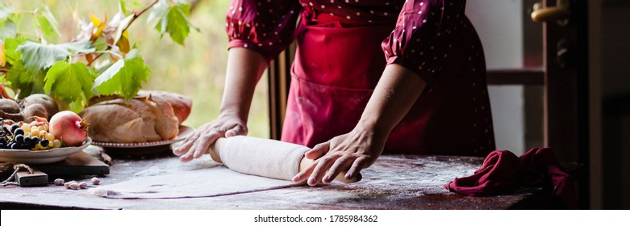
The red cloth napkin at (517,175) is at a depth of 2.5 m.
From the image, the width of the pomegranate at (68,127) is estimated at 0.1 m.
Judging from the image, the bread loaf at (131,119) is about 0.3 m long.
